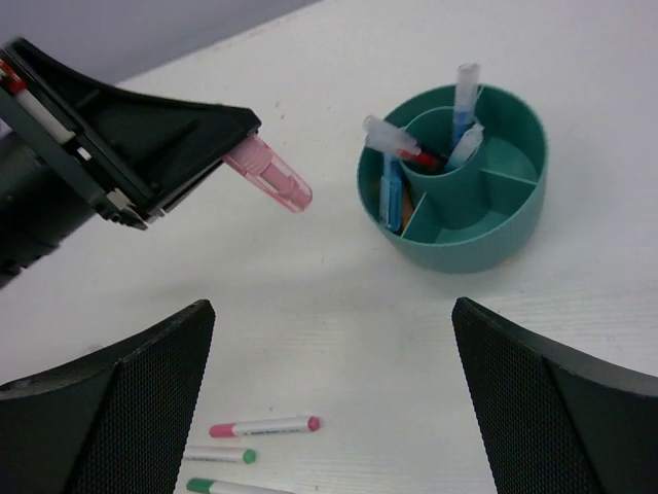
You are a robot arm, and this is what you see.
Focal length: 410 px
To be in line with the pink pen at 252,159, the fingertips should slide 5.0 centimetres left.
